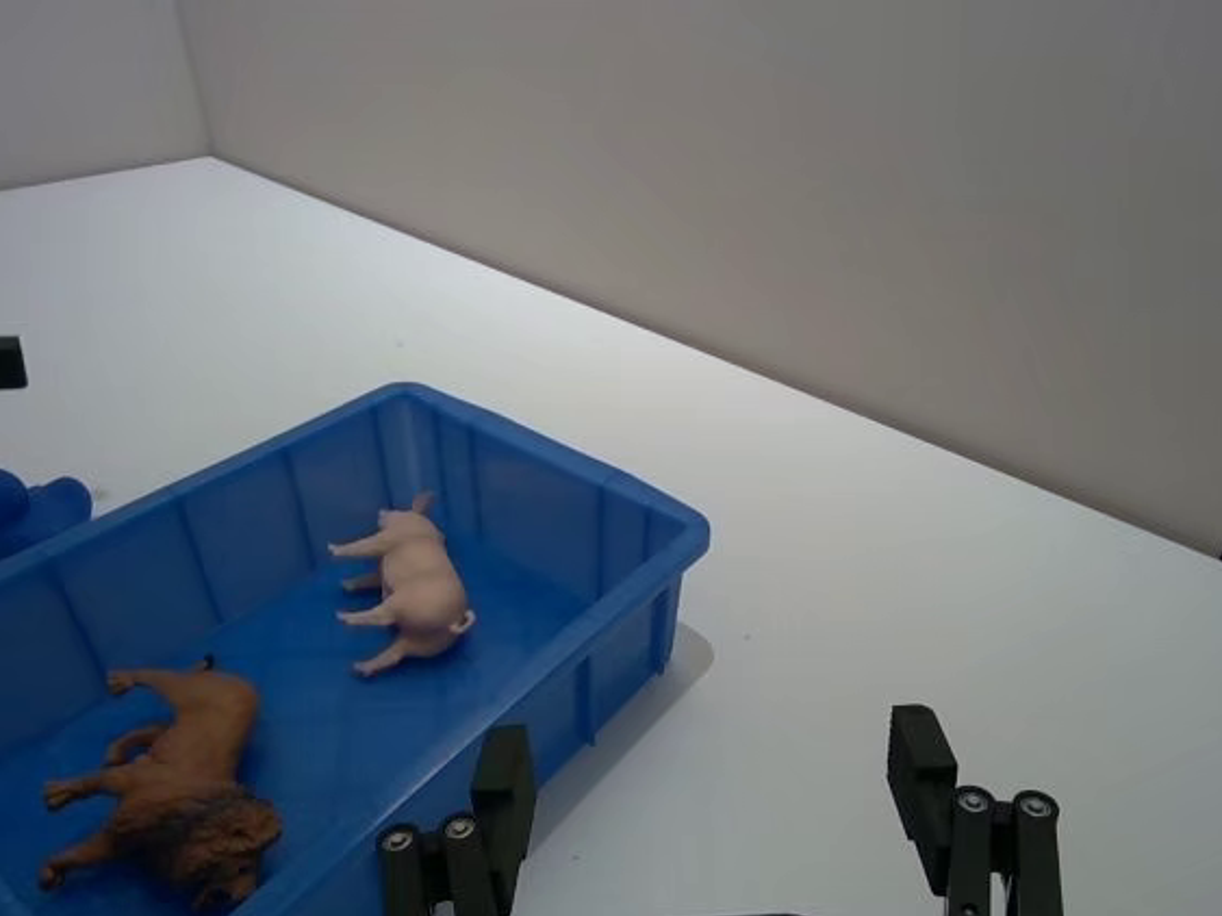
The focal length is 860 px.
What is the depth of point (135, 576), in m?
0.317
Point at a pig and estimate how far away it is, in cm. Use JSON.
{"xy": [411, 574], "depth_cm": 35.5}
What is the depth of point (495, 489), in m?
0.390
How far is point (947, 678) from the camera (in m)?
0.374
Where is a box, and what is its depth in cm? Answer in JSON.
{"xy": [563, 461], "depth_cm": 36.0}
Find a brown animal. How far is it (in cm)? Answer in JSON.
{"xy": [172, 784], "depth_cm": 26.7}
